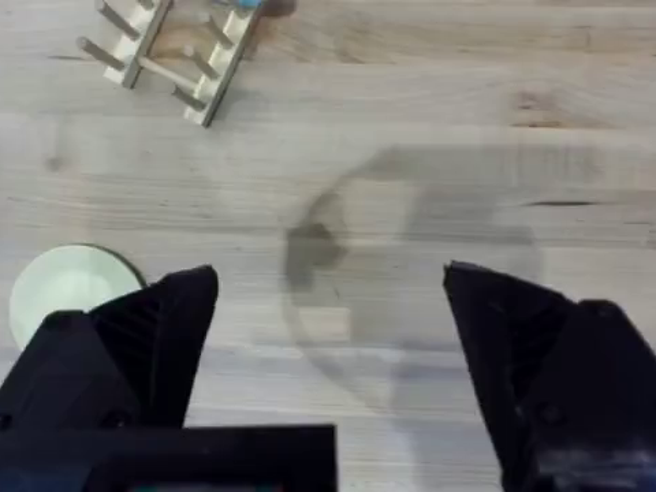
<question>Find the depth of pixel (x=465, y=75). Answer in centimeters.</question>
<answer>The depth is 38 centimeters.</answer>
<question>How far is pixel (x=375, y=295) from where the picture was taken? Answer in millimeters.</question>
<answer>403 millimeters or so.</answer>
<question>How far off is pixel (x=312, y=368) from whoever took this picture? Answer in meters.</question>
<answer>Roughly 0.41 meters.</answer>
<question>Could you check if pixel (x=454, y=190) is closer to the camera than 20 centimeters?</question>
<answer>no</answer>
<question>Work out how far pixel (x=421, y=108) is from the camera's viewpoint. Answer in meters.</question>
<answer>0.39 meters from the camera.</answer>
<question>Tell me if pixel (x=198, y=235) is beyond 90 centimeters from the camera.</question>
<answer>no</answer>
